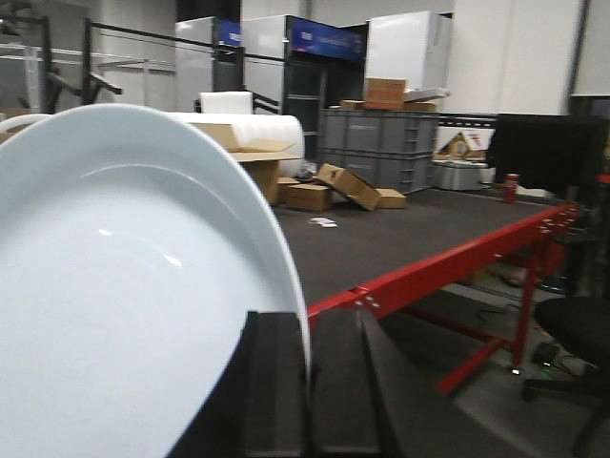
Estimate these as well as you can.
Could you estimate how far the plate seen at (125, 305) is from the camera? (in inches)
6.8 in

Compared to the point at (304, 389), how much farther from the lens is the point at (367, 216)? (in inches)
51.1 in

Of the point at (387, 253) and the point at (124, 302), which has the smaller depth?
the point at (124, 302)

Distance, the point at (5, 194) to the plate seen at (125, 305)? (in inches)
2.8 in

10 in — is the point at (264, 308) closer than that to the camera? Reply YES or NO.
YES

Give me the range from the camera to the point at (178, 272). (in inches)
6.7 in

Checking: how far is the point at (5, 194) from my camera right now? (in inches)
7.4 in

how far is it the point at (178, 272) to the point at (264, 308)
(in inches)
1.4 in

